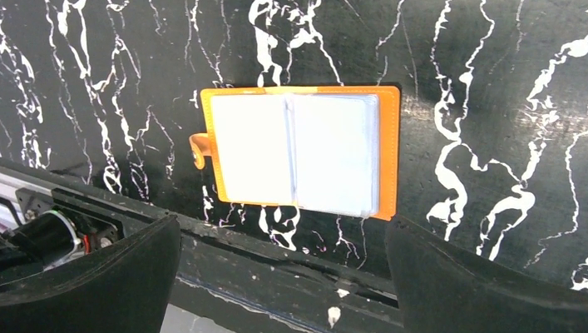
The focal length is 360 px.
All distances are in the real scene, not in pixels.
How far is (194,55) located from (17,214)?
0.449m

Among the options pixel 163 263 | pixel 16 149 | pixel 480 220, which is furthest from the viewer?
pixel 16 149

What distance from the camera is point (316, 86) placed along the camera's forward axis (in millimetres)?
268

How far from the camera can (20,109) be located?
0.429 m

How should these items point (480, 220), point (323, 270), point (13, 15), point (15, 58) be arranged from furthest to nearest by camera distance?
point (15, 58)
point (13, 15)
point (323, 270)
point (480, 220)

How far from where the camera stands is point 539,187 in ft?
0.770

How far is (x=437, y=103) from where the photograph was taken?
0.240 meters

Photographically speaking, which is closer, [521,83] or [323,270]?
[521,83]

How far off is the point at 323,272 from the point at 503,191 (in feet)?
0.561

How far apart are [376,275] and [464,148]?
137mm

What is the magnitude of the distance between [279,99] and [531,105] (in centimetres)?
16.3

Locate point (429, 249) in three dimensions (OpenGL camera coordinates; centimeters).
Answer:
(3.9, -2.4, -10.4)

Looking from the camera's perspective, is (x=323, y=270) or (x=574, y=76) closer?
(x=574, y=76)

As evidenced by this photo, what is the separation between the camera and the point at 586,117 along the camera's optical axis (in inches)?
8.28

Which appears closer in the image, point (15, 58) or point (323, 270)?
point (323, 270)

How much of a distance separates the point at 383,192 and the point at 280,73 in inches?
4.70

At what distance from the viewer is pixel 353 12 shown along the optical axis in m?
0.238

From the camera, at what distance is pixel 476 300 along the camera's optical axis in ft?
0.256

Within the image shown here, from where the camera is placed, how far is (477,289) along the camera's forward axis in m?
0.077

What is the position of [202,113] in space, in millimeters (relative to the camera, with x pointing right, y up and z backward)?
(-81, 47, -320)

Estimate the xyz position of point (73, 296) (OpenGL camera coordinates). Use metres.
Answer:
(-0.046, -0.027, -0.072)

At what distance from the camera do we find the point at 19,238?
0.414 m

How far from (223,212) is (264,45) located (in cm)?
16.9
